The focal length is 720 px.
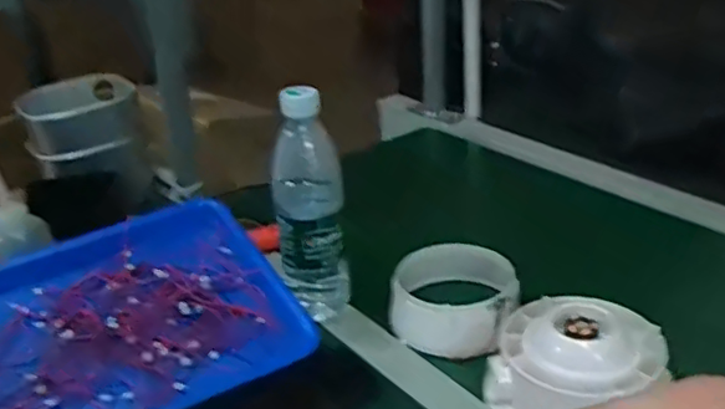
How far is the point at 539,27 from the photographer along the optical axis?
1268mm

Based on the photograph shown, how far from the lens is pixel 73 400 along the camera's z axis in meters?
0.615

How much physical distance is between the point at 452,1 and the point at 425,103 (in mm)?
169

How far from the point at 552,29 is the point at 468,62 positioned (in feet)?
0.810

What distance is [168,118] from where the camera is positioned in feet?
3.115

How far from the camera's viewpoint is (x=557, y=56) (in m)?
1.292

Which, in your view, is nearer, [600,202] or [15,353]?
[15,353]

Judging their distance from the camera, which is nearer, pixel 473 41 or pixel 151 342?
pixel 151 342

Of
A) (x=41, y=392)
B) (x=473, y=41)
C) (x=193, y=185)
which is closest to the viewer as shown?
(x=41, y=392)

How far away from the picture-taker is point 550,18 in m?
1.262

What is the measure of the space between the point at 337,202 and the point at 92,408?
27.8 cm

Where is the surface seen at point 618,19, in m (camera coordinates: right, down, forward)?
(0.430, -0.311, 1.207)

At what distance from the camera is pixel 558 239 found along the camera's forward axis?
1.188 metres

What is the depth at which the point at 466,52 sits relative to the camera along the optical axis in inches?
43.72

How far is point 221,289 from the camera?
0.731 meters

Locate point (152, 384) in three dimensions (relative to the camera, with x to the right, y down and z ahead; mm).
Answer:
(-181, 156, 621)

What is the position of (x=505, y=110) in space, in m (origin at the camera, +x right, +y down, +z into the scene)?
(0.274, -0.181, 1.379)

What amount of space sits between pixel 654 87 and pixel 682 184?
12.7cm

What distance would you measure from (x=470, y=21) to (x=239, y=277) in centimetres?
57.2

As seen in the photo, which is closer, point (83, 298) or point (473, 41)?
point (83, 298)

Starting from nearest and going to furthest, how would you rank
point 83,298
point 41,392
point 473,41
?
point 41,392
point 83,298
point 473,41

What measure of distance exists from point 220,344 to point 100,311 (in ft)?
0.392

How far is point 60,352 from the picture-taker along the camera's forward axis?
25.40 inches
